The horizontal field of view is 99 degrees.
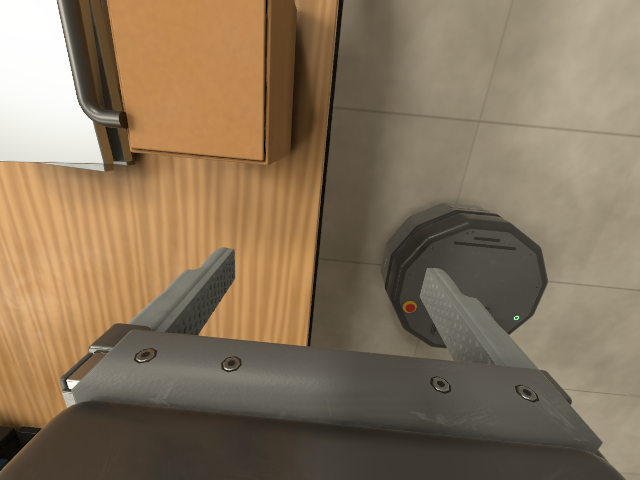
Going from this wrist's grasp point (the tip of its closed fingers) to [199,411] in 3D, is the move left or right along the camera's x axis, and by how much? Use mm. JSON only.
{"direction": "left", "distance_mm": 30}

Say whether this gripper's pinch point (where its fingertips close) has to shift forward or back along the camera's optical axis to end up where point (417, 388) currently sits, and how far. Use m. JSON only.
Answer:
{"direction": "back", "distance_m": 0.098}

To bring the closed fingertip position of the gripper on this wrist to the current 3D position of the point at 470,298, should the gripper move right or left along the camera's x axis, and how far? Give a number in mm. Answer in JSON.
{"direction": "right", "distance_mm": 65}

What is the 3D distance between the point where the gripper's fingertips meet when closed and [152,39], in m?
0.196

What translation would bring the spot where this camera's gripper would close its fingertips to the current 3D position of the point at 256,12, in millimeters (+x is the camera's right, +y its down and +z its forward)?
(-46, -167, 16)

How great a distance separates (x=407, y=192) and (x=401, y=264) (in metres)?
0.321

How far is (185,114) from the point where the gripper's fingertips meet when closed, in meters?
0.158

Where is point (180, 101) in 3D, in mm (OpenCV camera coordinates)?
(-101, -100, 199)

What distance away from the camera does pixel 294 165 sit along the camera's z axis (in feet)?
1.091

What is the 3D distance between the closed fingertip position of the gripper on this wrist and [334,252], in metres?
1.030

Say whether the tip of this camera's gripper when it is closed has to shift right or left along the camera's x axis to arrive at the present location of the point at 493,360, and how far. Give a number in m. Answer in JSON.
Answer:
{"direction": "right", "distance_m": 0.054}

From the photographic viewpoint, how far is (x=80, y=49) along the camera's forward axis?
0.608ft

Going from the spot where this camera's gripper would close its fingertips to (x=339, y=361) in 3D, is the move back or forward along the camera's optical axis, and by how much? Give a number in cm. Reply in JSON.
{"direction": "back", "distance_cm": 9.3}

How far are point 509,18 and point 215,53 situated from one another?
1115 millimetres

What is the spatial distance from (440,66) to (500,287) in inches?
30.29

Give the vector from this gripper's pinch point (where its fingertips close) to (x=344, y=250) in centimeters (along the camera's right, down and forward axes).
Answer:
(10.0, 2.6, 102.3)

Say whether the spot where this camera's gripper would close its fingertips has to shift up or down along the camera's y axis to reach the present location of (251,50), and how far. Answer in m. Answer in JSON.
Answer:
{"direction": "up", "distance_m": 0.147}

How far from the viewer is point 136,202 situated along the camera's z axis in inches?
14.10

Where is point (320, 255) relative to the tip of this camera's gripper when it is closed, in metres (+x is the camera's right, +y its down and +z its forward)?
(-0.003, 0.048, 1.036)

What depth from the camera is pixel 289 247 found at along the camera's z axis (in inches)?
14.65
